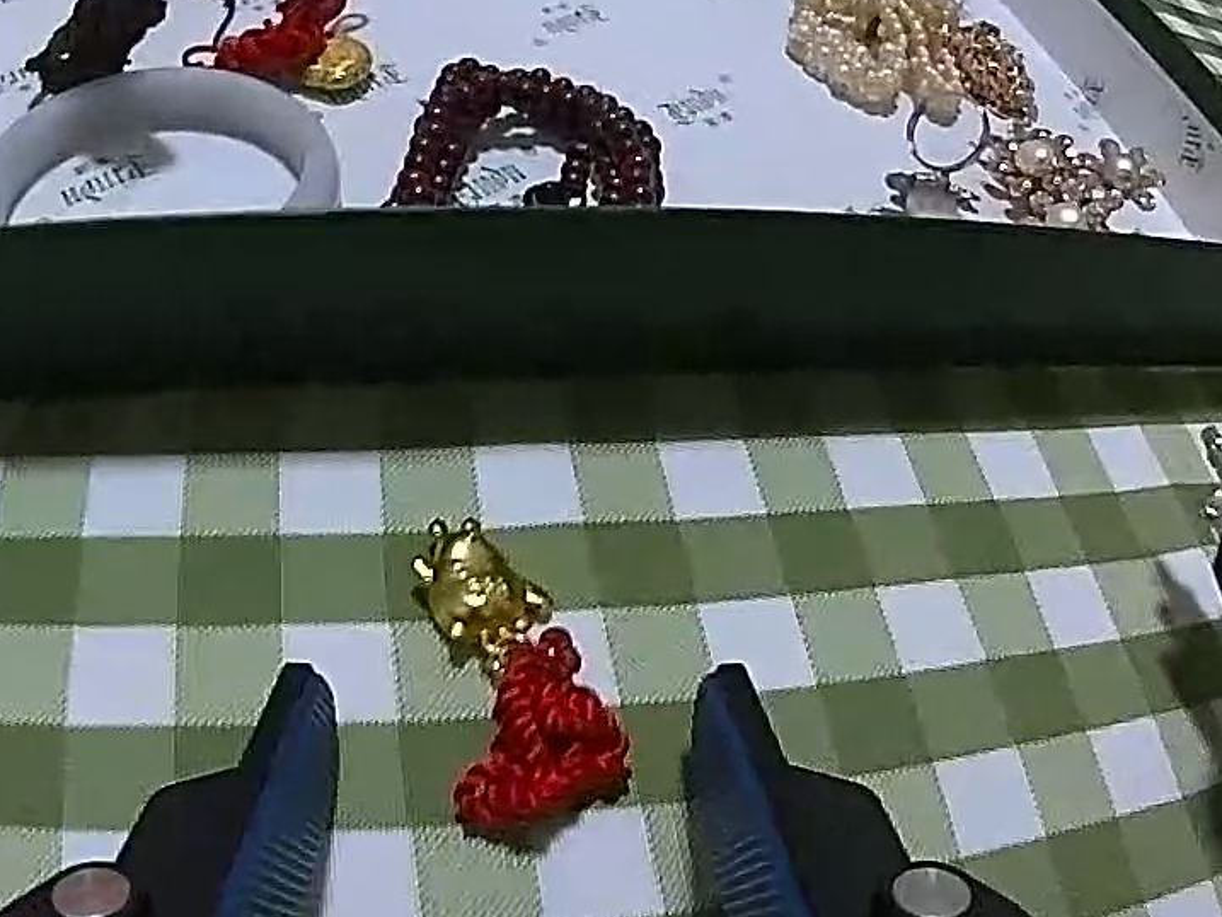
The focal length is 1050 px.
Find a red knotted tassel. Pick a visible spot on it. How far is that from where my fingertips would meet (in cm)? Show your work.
Where the fingertips would meet: pixel (514, 709), depth: about 13.1 cm
Red knotted tassel: pixel (559, 754), depth: about 12.1 cm
Ahead = object depth - fingertip depth = 12.1 - 13.1 = -1.0 cm
Right of the fingertips: about 0.5 cm
Down from the fingertips: about 0.3 cm
Straight-line distance = sqrt(ahead^2 + right^2 + down^2) = sqrt((-1.0)^2 + 0.5^2 + 0.3^2) = 1.2 cm
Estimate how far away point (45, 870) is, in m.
0.110
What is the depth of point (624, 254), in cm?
14.6
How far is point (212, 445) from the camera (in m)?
0.153
